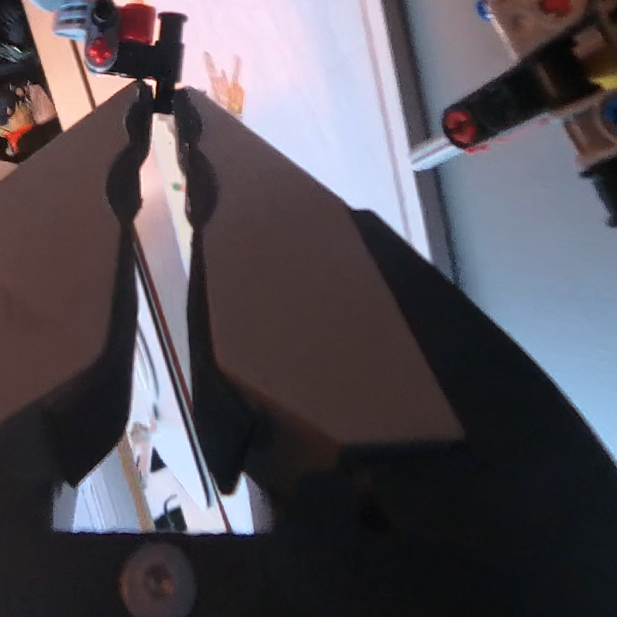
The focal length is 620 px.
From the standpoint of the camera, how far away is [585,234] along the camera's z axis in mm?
124

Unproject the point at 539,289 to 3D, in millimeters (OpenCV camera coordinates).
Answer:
(43, -6, 139)

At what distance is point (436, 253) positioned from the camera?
0.16m

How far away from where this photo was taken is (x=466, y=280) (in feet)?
0.51

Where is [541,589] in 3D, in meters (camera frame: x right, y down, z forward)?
(0.018, 0.022, 0.066)

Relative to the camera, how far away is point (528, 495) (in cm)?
7.2

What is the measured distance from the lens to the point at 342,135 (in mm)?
164

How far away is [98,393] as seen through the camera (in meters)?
0.07

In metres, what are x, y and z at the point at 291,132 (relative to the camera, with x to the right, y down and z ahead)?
(-0.005, -0.053, 0.185)

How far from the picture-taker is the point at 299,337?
3.15 inches

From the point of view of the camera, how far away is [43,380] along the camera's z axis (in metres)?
0.07

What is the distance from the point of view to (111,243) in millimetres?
86
